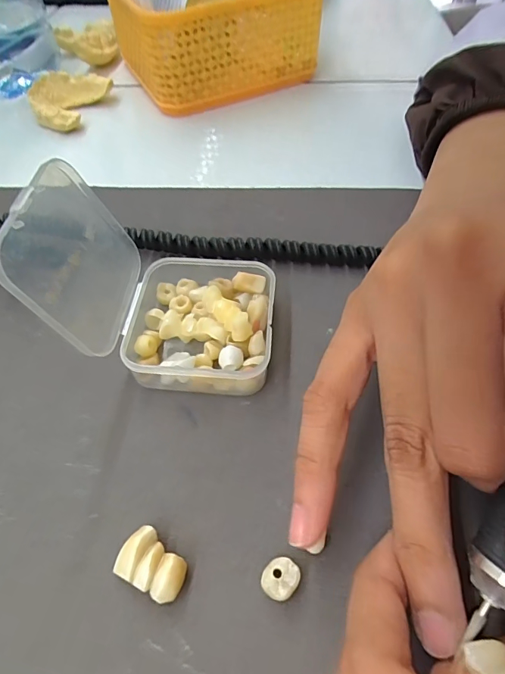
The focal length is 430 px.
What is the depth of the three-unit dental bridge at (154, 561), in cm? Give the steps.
Opposite edges: (123, 544), (183, 584)
Actual size ~ 2.1 cm
Apparent size = sqrt((183 - 123)**2 + (584 - 544)**2) = 72 px
Distance = focal length * actual size / apparent size = 430 * 2.1 / 72 = 12.5 cm
